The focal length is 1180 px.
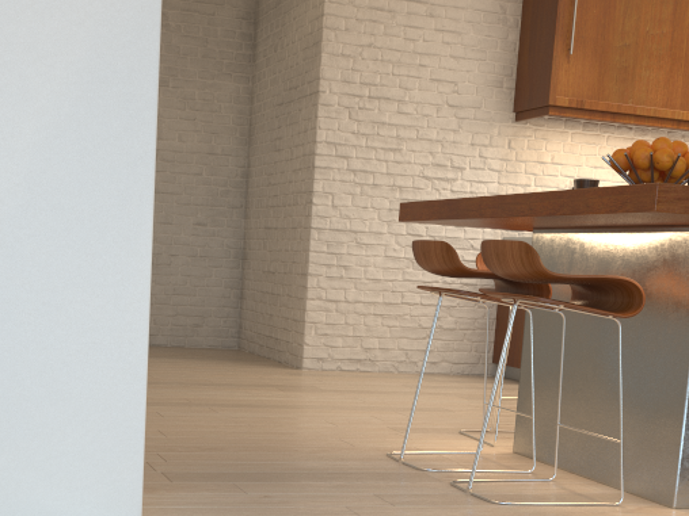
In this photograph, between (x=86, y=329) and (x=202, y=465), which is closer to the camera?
(x=86, y=329)

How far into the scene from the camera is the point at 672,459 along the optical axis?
11.7 feet

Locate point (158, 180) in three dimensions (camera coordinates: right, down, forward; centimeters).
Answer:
(-135, -54, 872)

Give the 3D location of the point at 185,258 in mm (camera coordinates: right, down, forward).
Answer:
(-1173, 6, 8781)

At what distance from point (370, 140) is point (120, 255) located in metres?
4.91

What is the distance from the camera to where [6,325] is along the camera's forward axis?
8.88ft

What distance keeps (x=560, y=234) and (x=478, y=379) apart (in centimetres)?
339

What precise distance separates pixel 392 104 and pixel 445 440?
3.40 metres

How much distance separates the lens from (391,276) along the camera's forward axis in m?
7.67

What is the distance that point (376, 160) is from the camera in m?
7.62

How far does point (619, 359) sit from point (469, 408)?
2.42 meters

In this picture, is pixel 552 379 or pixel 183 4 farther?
pixel 183 4

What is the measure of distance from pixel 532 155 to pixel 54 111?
18.3 ft

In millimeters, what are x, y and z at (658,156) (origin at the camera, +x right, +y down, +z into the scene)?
(996, -311, 3914)

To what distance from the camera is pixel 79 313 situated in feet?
9.07

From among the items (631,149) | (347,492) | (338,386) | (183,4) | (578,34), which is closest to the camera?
(347,492)

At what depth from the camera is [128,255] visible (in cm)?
280

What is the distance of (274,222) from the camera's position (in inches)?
323

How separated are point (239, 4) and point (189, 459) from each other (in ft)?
18.5

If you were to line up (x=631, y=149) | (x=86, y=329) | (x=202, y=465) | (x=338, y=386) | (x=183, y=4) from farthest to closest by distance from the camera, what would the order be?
(x=183, y=4) > (x=338, y=386) > (x=631, y=149) > (x=202, y=465) > (x=86, y=329)

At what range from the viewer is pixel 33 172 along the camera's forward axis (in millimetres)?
2728

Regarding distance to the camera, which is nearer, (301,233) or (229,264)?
(301,233)

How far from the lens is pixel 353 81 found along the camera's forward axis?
7.56m
